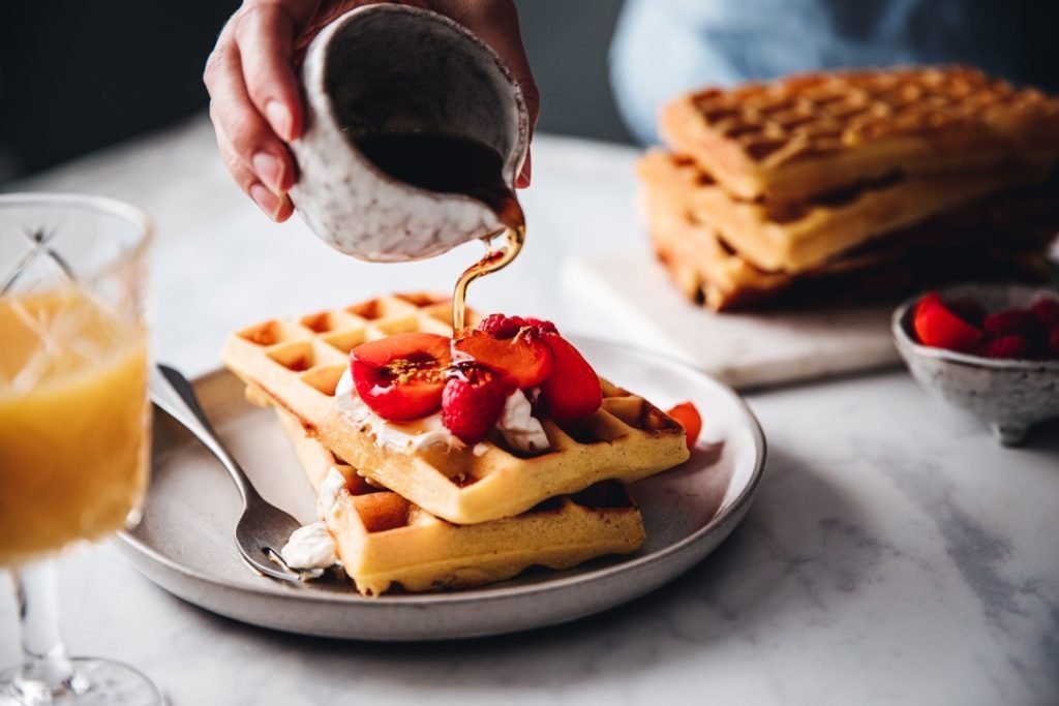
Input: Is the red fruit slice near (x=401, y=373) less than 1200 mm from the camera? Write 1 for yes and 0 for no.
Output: 1
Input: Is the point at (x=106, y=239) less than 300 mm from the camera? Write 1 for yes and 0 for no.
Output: 0
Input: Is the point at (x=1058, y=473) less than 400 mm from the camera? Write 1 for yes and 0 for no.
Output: 0
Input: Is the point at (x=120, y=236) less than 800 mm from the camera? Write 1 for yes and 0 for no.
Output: 1
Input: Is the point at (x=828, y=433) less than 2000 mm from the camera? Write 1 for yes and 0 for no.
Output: 1
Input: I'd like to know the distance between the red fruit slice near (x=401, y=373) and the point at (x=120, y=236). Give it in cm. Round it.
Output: ~14 cm
